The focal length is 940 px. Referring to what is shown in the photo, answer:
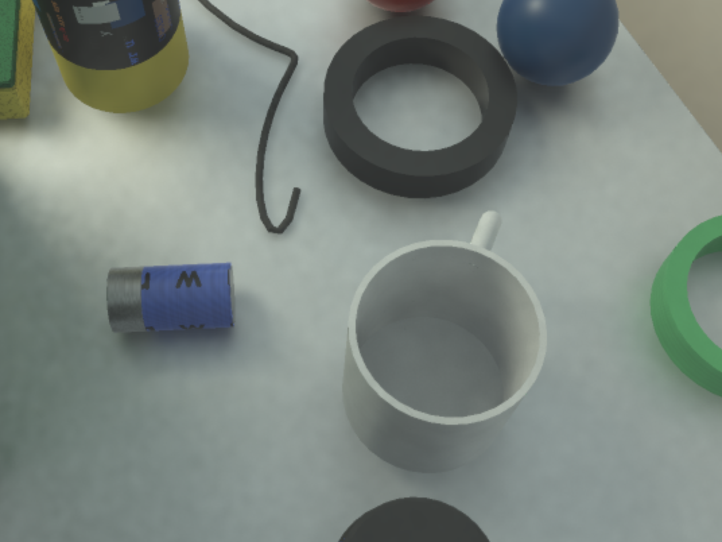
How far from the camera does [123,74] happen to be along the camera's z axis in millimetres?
506

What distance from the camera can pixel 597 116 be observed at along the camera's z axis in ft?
1.806

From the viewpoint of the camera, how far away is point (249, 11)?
1.877 ft

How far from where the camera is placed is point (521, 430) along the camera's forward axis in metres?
0.469

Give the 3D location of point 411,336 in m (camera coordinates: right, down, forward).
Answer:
(0.026, 0.034, 0.483)

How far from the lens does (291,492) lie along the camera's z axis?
1.475 ft

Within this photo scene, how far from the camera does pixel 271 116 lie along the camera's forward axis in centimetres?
53.6

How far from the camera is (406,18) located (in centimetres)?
54.4

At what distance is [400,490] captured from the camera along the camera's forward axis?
45.3 cm

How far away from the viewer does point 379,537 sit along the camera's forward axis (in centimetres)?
33.3

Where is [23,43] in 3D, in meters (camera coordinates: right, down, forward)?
(-0.194, -0.130, 0.530)
